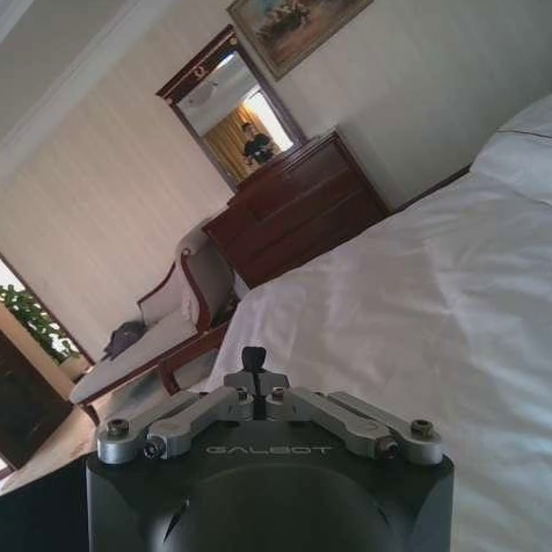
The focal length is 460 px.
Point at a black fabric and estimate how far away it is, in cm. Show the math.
Pixel: (129, 332)
Opposite edges: (105, 352), (142, 323)
Size in the image = √((142 - 105)² + (352 - 323)²) = 47 px
Real size ≈ 45.2 cm
Depth = focal length × real size / size in the image = 460 × 45.2 / 47 = 442.4 cm
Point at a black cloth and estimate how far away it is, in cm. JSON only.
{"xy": [258, 149], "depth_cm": 349.1}
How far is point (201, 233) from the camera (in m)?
3.33
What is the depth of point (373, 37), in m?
3.05
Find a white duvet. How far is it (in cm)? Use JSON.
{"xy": [459, 317], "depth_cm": 82.0}
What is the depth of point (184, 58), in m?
3.37
